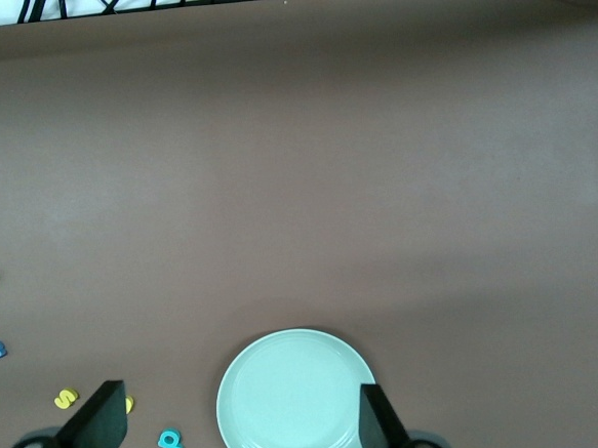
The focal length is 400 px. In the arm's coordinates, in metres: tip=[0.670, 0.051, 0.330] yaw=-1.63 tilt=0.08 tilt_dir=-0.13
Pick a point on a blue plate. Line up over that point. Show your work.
Blue plate: pixel (288, 389)
Spot straight below the gripper: (259, 286)
Error right in the image ~ 0.035 m
Error up in the image ~ -0.131 m
Image right, in the arm's axes = (cos(yaw), sin(yaw)) = (cos(-1.63), sin(-1.63)) = (-0.059, -0.998)
Image up, in the arm's axes = (-sin(yaw), cos(yaw)) = (0.998, -0.059)
Move = error right * image right + error up * image up = 0.035 * (-0.059, -0.998) + (-0.131) * (0.998, -0.059) = (-0.133, -0.027) m
Goal = tip + move = (0.670, 0.051) + (-0.133, -0.027) = (0.537, 0.024) m
Length of the move = sqrt((-0.133)**2 + (-0.027)**2) = 0.136 m
Already lined up (within 0.02 m)? 0.136 >= 0.02, so no
